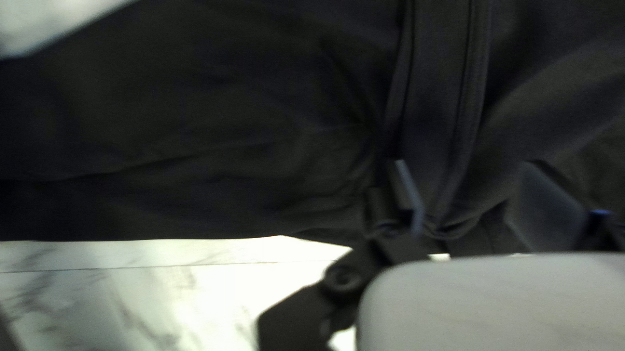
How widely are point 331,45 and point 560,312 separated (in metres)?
0.195

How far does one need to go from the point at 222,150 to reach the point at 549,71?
0.216 metres

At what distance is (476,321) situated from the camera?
0.064 metres

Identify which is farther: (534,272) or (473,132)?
(473,132)

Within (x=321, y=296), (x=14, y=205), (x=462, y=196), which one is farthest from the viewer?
(x=14, y=205)

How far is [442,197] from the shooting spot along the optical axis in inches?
8.96

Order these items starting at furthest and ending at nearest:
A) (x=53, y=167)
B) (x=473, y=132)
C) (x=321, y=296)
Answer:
1. (x=53, y=167)
2. (x=473, y=132)
3. (x=321, y=296)

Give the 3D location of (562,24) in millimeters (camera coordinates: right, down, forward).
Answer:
(132, -85, 187)

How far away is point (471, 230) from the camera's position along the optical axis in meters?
0.243

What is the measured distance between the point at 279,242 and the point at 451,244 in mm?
137

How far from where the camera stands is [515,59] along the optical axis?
7.67 inches

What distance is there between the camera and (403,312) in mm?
67

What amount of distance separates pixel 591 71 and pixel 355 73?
12.8 centimetres

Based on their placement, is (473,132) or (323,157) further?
(323,157)

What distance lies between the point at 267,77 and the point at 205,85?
1.79 inches

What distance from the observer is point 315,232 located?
0.279 m

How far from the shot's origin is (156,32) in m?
0.238

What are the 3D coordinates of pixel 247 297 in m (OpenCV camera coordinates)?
(-0.062, 0.106, 0.329)

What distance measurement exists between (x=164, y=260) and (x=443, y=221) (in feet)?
0.820

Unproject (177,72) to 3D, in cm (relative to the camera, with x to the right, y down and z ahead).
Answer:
(-9.6, -7.8, 24.7)

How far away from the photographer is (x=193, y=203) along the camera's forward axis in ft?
0.946

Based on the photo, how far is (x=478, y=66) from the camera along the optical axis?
0.636 feet
